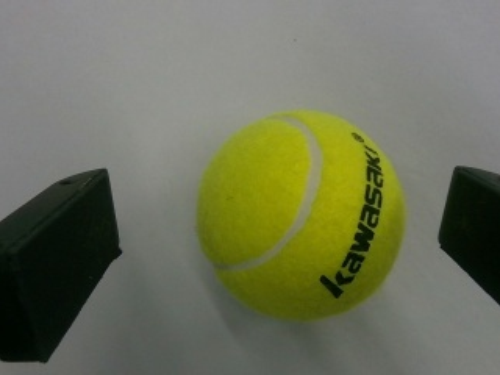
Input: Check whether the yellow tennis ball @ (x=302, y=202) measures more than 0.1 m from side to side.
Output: no
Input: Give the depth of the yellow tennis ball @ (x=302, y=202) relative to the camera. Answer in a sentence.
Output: The distance between the lens and the yellow tennis ball @ (x=302, y=202) is 8.3 cm.
